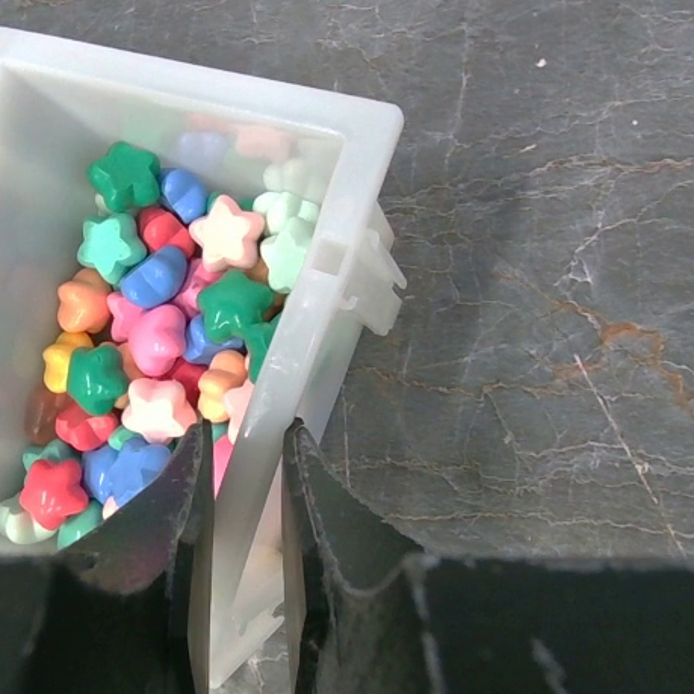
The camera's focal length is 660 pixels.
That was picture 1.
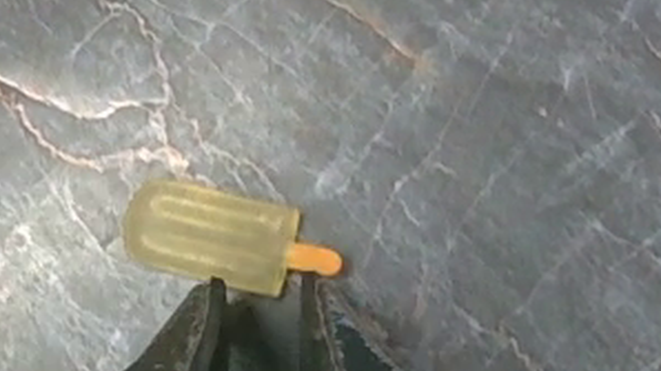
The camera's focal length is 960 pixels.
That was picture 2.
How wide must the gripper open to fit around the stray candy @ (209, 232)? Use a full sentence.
The stray candy @ (209, 232) is approximately 14 millimeters in width.
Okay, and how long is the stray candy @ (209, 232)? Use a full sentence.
The overall length of the stray candy @ (209, 232) works out to 37 millimeters.
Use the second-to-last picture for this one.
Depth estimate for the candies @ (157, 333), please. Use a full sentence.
Measured from the camera, the candies @ (157, 333) is 208 millimeters away.
